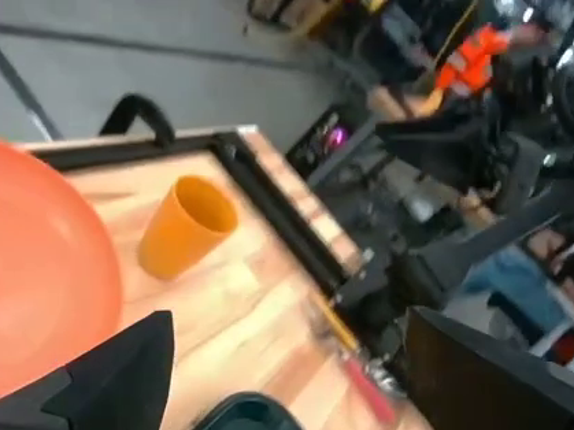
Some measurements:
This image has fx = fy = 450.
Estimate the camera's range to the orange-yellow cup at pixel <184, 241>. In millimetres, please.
440 mm
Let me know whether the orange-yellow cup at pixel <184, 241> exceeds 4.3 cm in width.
yes
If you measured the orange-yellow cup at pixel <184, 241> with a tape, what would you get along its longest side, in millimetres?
117 mm
